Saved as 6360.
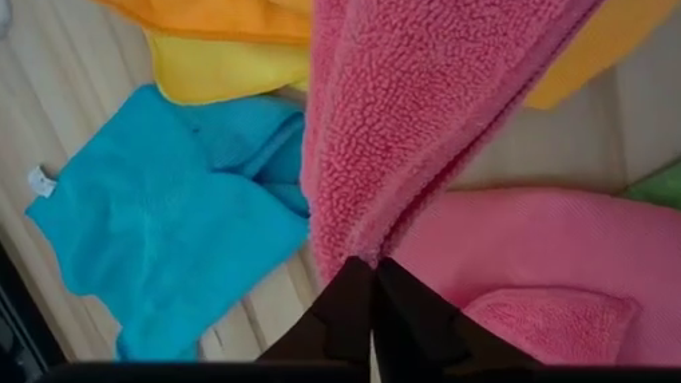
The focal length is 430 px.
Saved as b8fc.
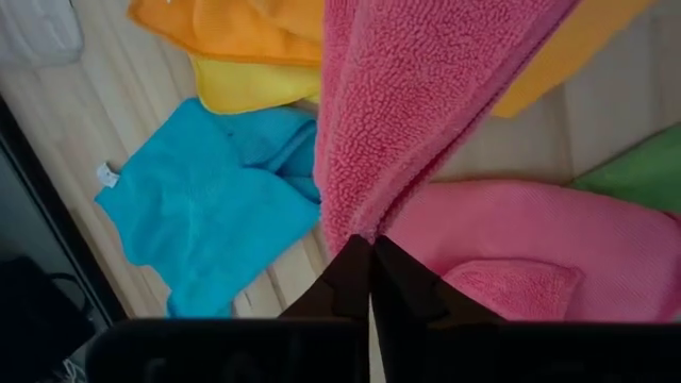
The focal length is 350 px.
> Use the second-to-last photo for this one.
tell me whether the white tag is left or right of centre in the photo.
Left.
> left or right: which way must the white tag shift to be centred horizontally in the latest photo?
Right.
